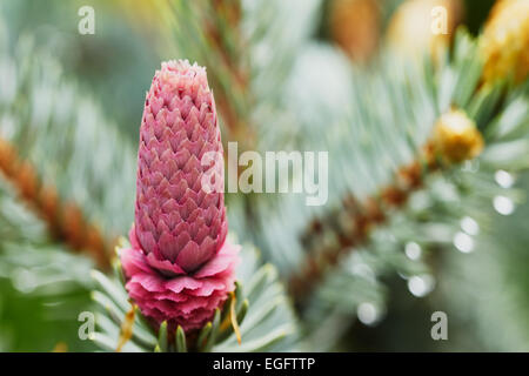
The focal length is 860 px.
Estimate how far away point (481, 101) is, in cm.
17.5
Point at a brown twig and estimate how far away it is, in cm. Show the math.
Position in the image: (376, 207)
Endpoints: (289, 284), (473, 122)
Apparent span = sqrt((473 - 289)^2 + (284 - 122)^2) = 245 px
True span: about 5.5 cm
Depth = focal length * true span / apparent span = 860 * 5.5 / 245 = 19.3 cm
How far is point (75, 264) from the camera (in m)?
0.199
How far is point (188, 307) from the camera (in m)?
0.144
